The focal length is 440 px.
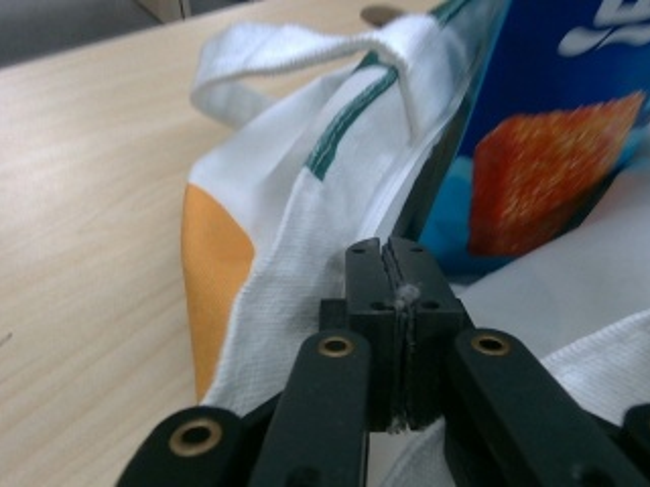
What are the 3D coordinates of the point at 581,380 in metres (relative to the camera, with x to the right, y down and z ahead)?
(0.054, 0.029, 0.089)

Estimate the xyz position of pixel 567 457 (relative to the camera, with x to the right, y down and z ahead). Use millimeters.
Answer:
(28, 25, 49)

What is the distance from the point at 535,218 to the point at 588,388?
0.340 feet

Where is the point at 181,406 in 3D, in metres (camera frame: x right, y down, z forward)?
(-0.056, 0.065, 0.177)

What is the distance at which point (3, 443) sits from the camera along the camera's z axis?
0.17 m

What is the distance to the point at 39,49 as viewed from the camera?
1.31 meters

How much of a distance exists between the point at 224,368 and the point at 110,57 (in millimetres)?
306

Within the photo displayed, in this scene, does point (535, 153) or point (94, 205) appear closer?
point (535, 153)

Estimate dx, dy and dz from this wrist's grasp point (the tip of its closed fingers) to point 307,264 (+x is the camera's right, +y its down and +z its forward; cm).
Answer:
(-2.1, -0.2, 0.8)

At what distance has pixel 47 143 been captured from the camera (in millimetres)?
263

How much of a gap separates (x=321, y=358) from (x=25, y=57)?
5.138 feet

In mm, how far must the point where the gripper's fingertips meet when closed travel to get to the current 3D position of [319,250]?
23

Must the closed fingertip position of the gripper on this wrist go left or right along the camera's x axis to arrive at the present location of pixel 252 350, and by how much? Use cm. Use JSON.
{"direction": "left", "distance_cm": 3.2}

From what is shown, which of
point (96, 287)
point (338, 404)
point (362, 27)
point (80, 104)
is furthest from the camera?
point (362, 27)

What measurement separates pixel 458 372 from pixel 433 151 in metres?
0.11

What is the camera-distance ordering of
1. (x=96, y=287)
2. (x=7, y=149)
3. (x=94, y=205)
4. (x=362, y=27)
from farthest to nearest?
(x=362, y=27), (x=7, y=149), (x=94, y=205), (x=96, y=287)

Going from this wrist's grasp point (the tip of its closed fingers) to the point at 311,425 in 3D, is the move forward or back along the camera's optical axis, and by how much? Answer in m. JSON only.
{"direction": "back", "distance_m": 0.057}

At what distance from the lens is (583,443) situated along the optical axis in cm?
5.1

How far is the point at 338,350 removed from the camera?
74 millimetres

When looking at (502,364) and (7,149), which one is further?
(7,149)

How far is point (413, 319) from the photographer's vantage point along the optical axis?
0.08 meters

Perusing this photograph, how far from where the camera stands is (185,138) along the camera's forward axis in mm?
275

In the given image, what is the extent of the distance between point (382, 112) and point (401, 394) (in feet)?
0.32

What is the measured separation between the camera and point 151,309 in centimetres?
20.3

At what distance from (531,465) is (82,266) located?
0.707 feet

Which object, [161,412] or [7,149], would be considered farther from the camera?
[7,149]

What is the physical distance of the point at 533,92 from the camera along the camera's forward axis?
0.14 m
